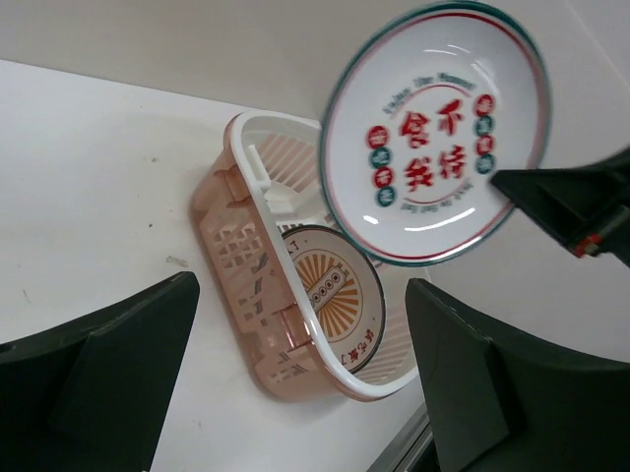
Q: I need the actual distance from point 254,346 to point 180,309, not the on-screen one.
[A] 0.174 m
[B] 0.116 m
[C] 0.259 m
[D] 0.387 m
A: D
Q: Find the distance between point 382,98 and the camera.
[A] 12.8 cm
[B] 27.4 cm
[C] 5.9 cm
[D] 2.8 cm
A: B
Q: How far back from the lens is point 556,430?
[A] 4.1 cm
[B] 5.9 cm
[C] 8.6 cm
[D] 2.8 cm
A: B
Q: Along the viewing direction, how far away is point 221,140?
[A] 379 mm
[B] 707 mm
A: B
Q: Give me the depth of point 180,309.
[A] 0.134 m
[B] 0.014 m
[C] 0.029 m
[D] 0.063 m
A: A
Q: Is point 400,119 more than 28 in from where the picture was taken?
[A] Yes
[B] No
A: B
